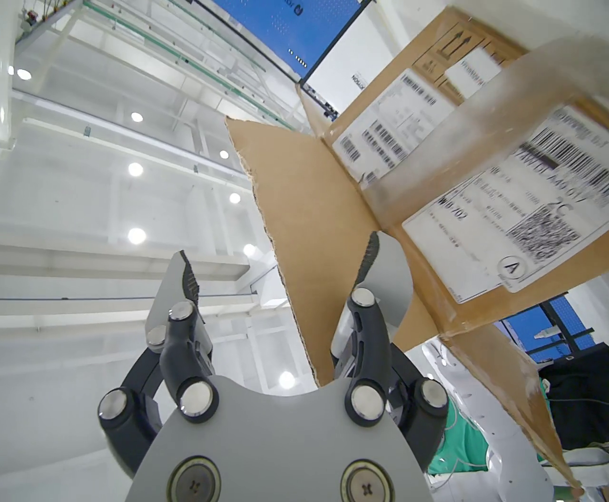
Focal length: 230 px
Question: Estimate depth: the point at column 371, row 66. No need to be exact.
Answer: 2.8 meters

